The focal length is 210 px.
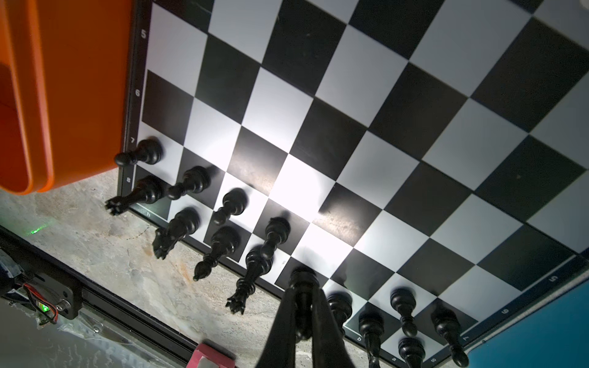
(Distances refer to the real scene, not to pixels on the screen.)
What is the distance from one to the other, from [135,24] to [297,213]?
135 mm

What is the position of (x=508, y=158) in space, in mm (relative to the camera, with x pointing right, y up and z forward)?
(99, 10, 100)

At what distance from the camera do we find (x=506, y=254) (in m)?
0.117

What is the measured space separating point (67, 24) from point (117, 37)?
0.071 feet

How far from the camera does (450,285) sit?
131mm

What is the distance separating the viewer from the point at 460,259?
124 mm

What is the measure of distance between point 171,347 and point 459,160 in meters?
0.356

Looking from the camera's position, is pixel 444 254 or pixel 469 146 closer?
pixel 469 146

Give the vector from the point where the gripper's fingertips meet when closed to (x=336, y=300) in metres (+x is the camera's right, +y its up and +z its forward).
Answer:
(0.025, -0.030, 0.055)

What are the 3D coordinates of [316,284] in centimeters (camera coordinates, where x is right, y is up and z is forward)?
(0.9, -6.4, 13.8)

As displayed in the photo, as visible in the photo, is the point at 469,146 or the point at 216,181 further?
the point at 216,181

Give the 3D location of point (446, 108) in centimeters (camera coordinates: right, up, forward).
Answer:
(6.7, 3.2, 9.8)

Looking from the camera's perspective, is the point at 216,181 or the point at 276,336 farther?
the point at 216,181

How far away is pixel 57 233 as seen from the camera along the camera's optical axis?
0.226 meters

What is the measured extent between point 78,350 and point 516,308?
532mm

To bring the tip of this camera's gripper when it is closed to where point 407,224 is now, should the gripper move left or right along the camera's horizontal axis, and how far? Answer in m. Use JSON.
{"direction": "right", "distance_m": 0.063}

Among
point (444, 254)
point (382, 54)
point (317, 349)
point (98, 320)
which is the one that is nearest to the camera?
point (317, 349)

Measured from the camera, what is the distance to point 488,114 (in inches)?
3.74

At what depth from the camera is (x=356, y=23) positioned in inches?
3.66

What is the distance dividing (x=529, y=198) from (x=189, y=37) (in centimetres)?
19.2

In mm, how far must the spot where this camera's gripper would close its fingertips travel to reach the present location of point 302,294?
2

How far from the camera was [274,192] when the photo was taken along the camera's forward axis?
0.436 feet

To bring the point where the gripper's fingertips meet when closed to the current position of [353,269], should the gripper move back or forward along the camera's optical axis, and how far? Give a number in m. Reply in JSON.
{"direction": "forward", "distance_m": 0.047}

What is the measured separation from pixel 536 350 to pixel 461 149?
14.0cm

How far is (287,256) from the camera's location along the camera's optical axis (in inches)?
5.87

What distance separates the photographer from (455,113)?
9.8 centimetres

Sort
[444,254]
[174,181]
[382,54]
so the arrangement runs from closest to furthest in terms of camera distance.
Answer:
[382,54] < [444,254] < [174,181]
